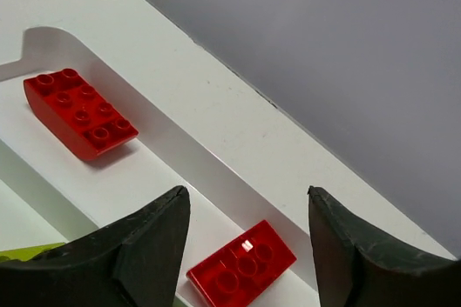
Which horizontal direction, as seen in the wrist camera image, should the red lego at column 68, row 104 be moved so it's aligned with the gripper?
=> Right.
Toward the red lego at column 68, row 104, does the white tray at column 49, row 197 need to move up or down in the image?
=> Up.
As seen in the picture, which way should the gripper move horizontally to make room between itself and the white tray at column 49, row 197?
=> Right.
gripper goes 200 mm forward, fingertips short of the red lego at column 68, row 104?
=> No.
